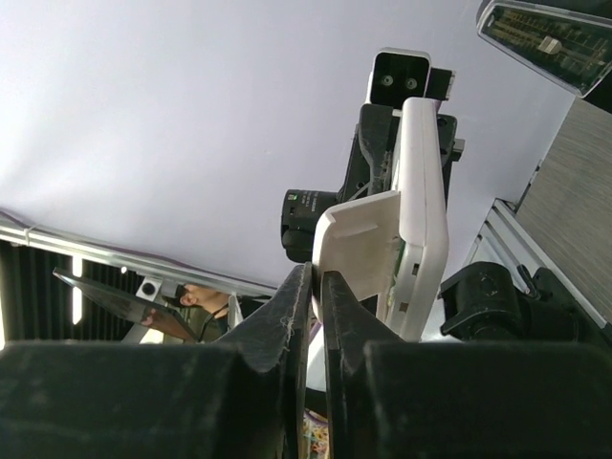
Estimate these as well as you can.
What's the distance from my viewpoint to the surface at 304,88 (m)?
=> Maybe 0.658 m.
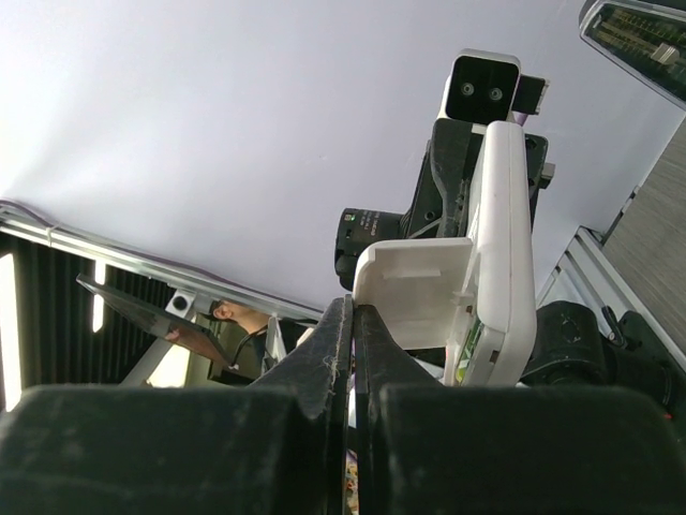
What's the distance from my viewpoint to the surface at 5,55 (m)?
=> Maybe 0.696 m.
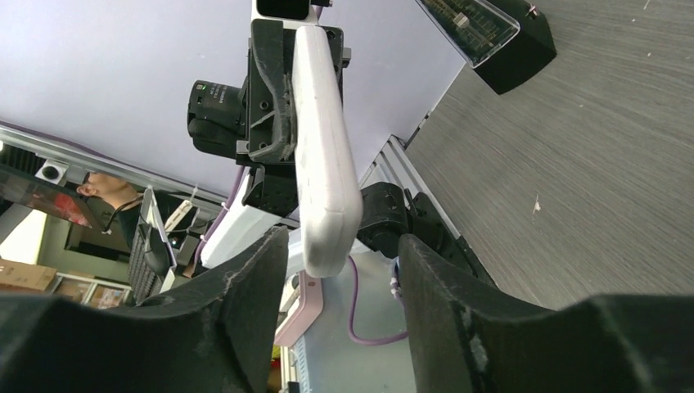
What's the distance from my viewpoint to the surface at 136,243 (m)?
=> Maybe 0.787 m.
